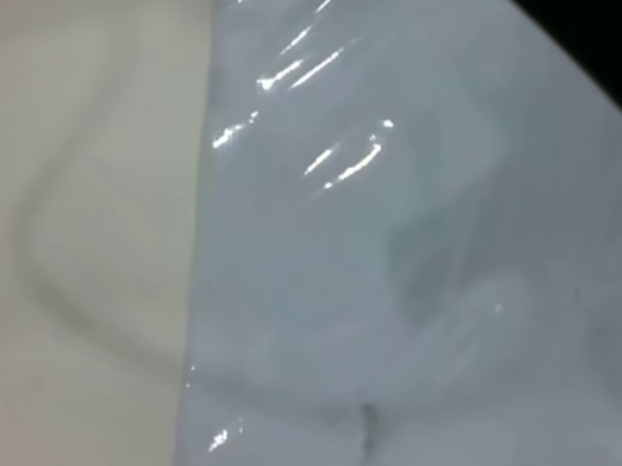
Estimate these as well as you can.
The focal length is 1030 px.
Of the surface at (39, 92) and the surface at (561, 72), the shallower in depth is the surface at (561, 72).
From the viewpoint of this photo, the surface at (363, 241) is 28 cm away.
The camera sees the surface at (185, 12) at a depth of 32 cm.
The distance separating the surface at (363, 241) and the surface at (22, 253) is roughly 10 cm.
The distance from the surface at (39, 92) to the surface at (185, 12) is 5 cm.
